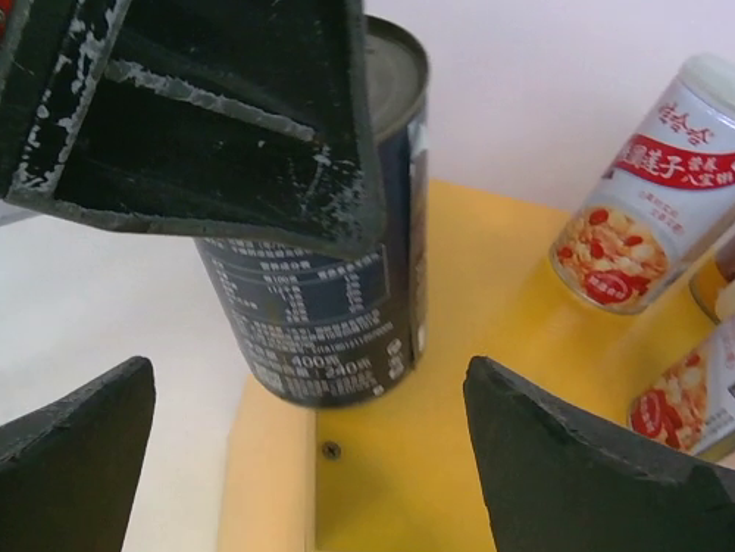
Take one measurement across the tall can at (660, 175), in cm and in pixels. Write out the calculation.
Physical size ≈ 6.2 cm
Edge pixels: (622, 147), (729, 226)
Size in the image = sqrt((729 - 622)^2 + (226 - 147)^2) = 133 px
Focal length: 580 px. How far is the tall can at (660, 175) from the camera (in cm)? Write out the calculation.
Distance = focal length * physical size / size in the image = 580 * 6.2 / 133 = 27.0 cm
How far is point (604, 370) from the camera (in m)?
0.287
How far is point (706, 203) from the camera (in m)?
0.265
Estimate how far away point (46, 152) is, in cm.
7.5
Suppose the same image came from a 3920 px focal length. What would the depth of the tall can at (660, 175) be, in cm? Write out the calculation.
Distance = focal length * physical size / size in the image = 3920 * 6.2 / 133 = 182.7 cm
